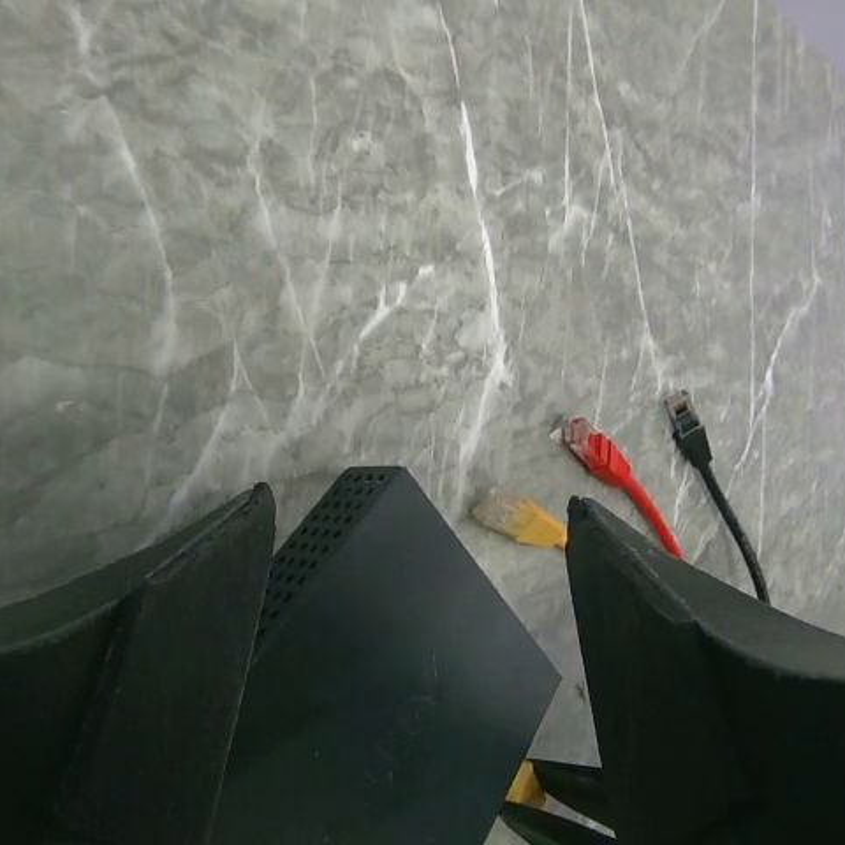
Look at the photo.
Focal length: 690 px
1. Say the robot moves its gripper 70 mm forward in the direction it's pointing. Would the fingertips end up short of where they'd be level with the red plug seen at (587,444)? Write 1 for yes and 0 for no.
1
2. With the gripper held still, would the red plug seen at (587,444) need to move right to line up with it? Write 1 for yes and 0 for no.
0
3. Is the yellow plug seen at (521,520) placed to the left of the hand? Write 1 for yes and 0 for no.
0
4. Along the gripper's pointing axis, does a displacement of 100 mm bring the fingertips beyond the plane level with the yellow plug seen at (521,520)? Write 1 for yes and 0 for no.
1
